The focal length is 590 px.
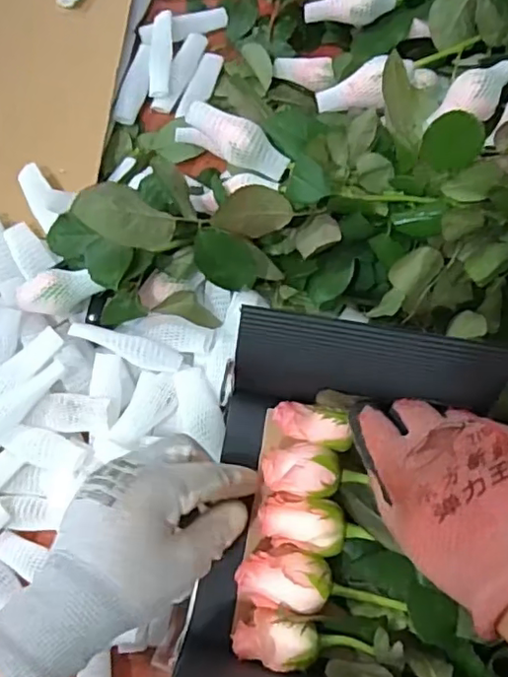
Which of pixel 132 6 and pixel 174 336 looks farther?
pixel 132 6

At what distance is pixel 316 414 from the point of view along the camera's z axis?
0.358 m

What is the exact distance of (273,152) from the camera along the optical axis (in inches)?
17.63

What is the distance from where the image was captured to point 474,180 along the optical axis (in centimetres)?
41.5

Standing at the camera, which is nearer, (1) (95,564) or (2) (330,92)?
(1) (95,564)

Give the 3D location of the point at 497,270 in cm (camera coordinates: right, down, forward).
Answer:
(17.3, -4.8, 42.4)

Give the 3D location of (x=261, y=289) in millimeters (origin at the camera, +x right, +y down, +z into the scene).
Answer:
(6, -40, 481)

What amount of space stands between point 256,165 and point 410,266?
5.40 inches

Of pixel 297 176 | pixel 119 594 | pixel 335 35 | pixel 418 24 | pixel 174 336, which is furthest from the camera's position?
pixel 335 35

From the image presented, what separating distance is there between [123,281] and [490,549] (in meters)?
0.297

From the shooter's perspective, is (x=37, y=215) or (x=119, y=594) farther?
(x=37, y=215)

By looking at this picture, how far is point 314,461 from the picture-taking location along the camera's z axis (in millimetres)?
341

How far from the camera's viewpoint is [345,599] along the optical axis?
1.127ft

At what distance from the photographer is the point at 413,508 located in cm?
28.3

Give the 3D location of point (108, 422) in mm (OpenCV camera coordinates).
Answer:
(-108, 62, 433)

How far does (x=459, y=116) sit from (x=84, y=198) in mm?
242

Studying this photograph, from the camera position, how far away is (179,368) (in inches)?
17.91

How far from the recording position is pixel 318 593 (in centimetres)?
31.8

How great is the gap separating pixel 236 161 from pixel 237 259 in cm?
7.6

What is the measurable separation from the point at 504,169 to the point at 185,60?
1.086 ft

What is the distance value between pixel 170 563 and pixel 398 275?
0.818 ft

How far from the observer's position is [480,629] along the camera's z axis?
0.278m

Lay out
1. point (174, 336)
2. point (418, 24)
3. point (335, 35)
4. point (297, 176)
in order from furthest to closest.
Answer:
point (335, 35)
point (418, 24)
point (174, 336)
point (297, 176)
